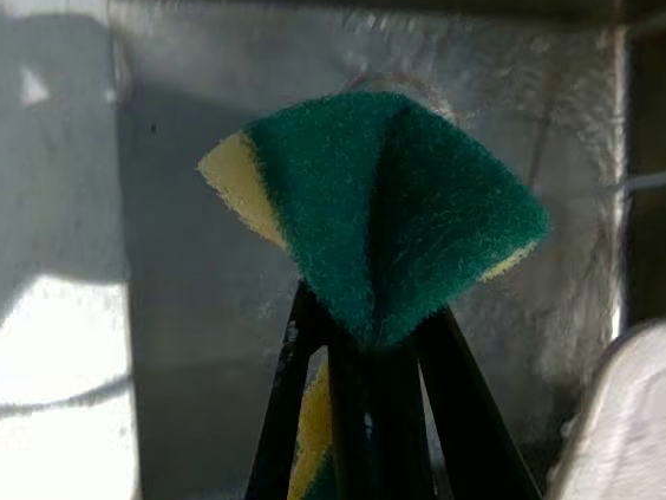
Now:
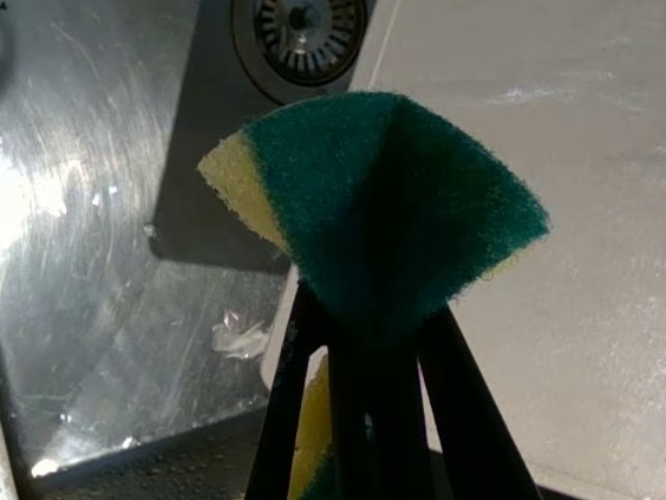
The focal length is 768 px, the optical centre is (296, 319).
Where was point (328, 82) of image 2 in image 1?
hidden
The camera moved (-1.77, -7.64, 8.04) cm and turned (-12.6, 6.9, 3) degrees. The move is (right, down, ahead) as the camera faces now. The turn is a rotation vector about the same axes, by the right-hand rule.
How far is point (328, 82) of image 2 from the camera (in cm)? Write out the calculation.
In image 1: hidden, so can't triangulate
Depth by eye ≈ 53.1 cm
